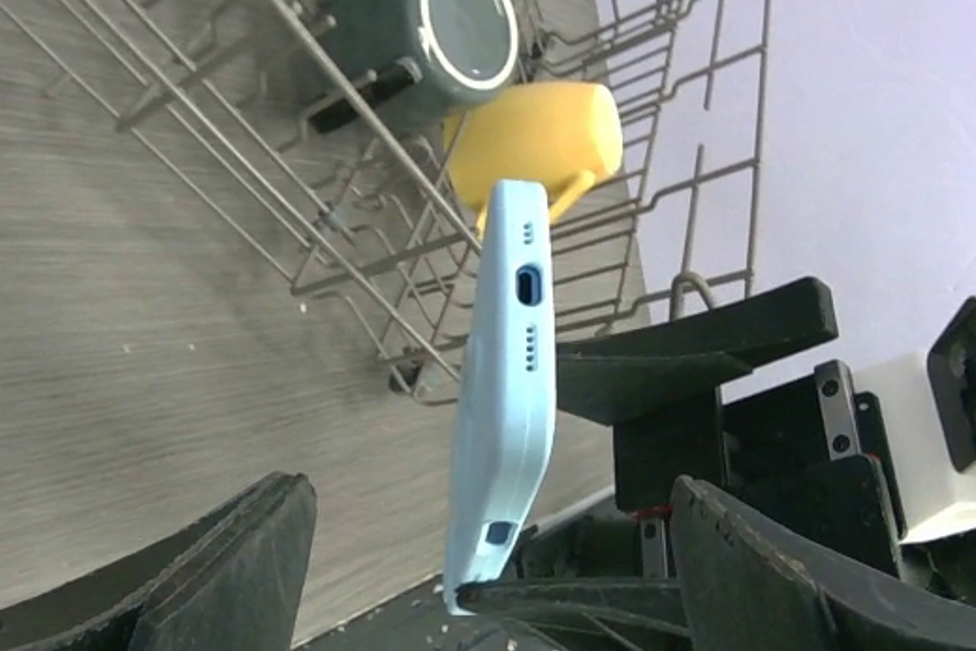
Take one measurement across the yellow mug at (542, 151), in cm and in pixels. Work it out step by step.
Actual span ≈ 11.2 cm
Opposite edges: (451, 164), (620, 141)
Span in the image = √((620 - 451)² + (164 - 141)²) = 171 px
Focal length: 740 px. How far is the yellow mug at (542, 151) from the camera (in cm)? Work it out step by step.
Distance from the camera = focal length × actual span / span in the image = 740 × 11.2 / 171 = 48.5 cm
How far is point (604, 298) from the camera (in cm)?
77.6
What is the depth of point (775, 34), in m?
0.78
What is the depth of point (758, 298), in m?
0.25
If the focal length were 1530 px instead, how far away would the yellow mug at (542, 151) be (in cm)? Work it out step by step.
Distance from the camera = focal length × actual span / span in the image = 1530 × 11.2 / 171 = 100.2 cm
